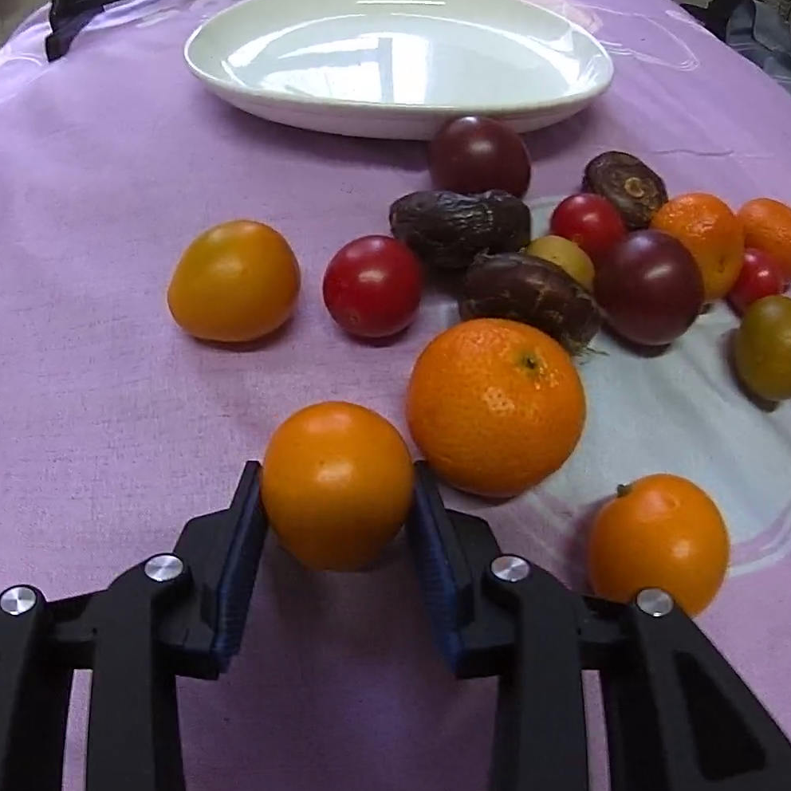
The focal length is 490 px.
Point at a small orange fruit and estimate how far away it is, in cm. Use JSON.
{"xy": [336, 486], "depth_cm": 9.7}
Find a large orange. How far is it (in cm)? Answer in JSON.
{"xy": [496, 406], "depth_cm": 10.1}
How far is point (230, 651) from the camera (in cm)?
6.9
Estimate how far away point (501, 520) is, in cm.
12.0
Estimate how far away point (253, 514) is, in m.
0.099
